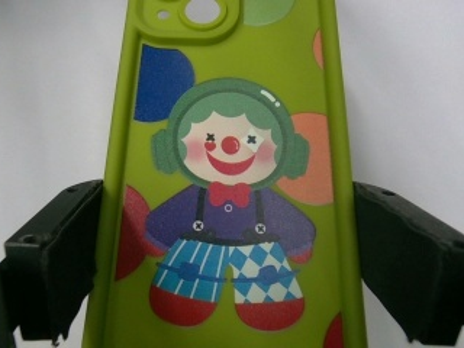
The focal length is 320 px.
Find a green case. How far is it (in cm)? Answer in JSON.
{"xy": [228, 266], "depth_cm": 8.2}
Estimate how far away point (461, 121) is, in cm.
17.7
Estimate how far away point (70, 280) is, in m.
0.069
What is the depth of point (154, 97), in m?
0.094
